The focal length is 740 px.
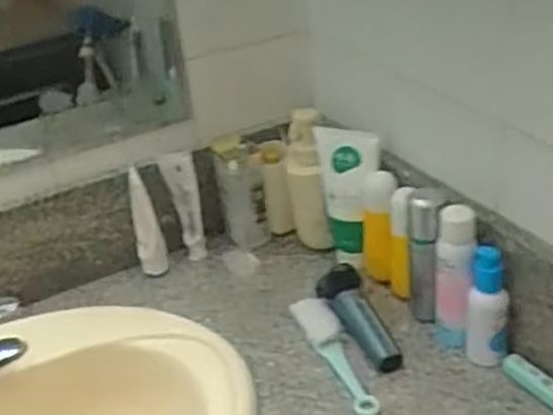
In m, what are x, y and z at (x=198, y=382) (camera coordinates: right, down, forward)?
(-0.090, 0.202, 0.857)

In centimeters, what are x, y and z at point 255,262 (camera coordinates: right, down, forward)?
(-2.9, 7.5, 101.2)

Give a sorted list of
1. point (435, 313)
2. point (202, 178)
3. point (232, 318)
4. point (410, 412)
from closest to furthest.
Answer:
point (410, 412)
point (435, 313)
point (232, 318)
point (202, 178)

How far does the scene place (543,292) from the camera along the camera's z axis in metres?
0.73

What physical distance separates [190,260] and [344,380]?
12.64 inches

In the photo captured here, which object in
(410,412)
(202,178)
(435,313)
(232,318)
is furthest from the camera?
(202,178)

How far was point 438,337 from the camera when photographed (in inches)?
33.26

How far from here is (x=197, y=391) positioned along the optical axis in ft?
2.80

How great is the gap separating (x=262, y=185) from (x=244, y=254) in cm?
10.0

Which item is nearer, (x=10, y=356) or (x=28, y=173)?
(x=10, y=356)

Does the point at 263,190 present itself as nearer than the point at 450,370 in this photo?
No

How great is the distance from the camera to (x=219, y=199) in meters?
1.06

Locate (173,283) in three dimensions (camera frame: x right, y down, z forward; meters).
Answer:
(-0.141, 0.105, 1.020)

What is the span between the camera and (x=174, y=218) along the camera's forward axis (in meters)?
1.05

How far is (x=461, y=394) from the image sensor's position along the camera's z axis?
2.551 ft

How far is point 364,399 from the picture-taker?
2.541ft

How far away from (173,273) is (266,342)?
0.21 m

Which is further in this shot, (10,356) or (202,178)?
(202,178)

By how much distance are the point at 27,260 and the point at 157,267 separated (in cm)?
17.2

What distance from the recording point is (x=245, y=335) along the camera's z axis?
0.91 meters

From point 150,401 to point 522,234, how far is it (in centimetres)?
46.3

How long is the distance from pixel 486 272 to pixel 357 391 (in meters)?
0.19

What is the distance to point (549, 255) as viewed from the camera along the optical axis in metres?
0.72
